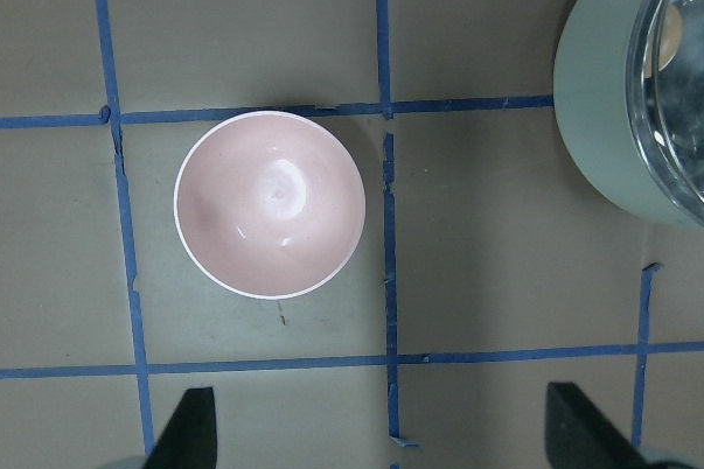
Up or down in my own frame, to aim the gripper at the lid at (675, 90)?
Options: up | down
up
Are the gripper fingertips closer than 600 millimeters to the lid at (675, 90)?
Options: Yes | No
Yes
